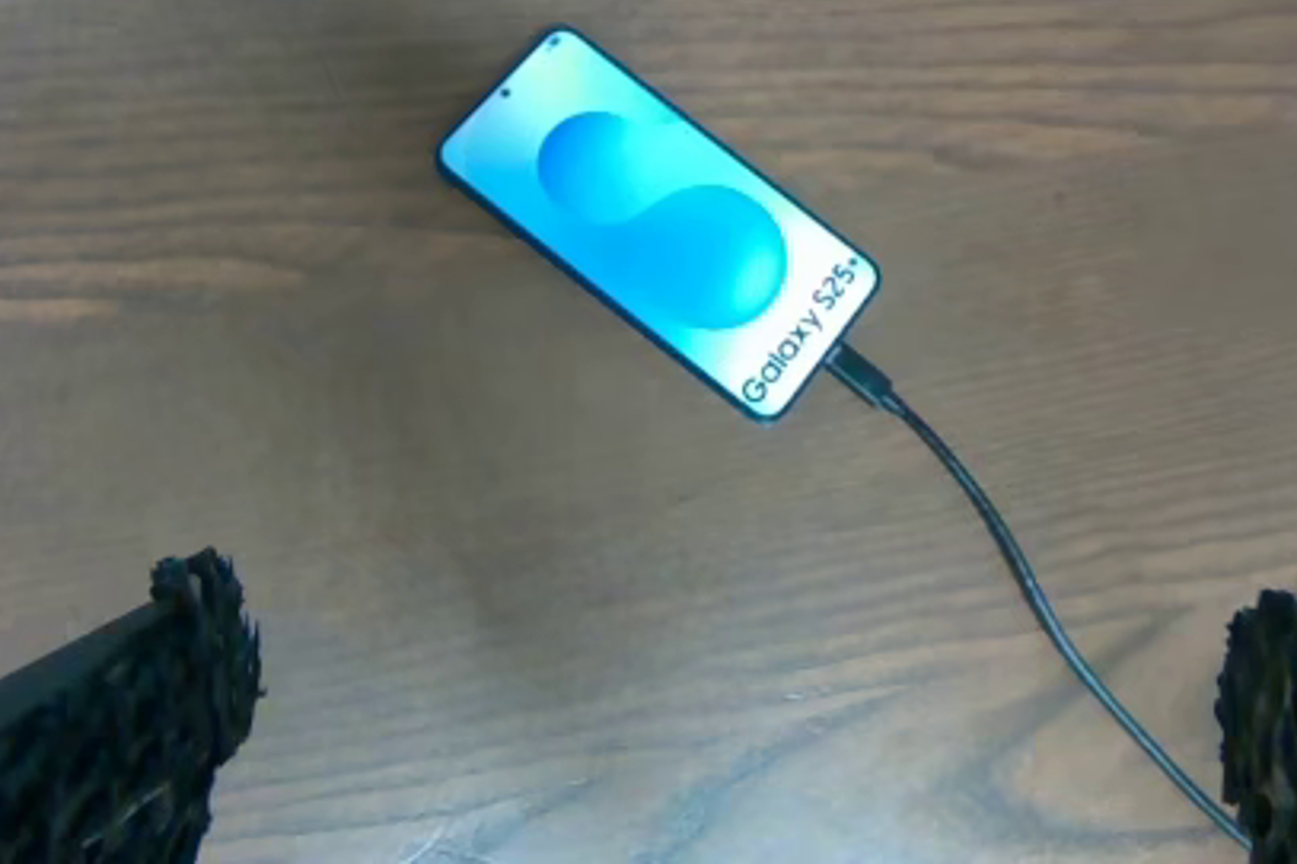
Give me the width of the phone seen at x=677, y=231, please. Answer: It measures about 7.3 centimetres.
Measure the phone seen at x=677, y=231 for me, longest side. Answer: 15.5 centimetres, roughly.
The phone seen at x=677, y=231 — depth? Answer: It's 37.6 centimetres away.
